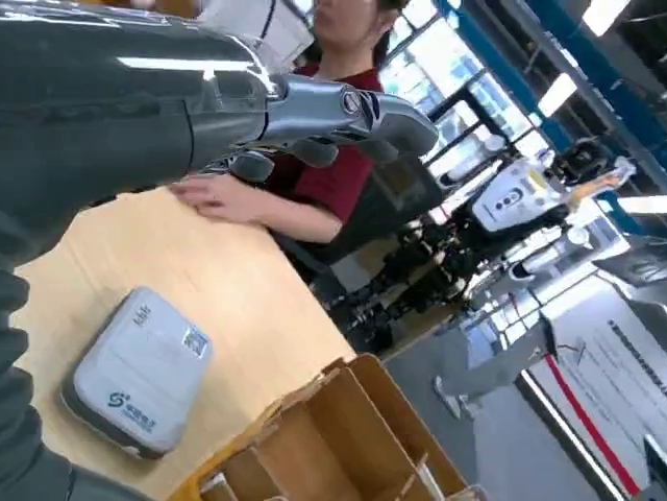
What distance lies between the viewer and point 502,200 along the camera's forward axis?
74.86 inches

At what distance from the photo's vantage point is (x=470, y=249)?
2.048 m

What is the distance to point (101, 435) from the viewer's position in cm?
28.1

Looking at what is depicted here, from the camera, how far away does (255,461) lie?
0.263 m

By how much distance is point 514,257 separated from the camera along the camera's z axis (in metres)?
1.924

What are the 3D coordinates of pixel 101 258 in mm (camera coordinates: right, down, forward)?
(-201, 7, 384)

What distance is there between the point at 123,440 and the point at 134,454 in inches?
0.55

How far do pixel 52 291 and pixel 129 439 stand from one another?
0.125m

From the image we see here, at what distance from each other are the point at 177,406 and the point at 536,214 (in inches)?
71.33

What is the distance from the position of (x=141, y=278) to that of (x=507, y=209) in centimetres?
174.8

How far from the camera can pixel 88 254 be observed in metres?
0.376

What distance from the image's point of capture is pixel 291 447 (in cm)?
33.2

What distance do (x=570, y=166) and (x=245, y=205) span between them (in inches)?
67.25

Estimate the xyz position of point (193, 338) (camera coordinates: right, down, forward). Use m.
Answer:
(-0.116, 0.073, 0.367)

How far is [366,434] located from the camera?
13.36 inches

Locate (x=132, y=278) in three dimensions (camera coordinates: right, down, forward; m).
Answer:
(-0.182, 0.025, 0.401)

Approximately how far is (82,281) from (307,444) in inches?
8.61

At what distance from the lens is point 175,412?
306 millimetres
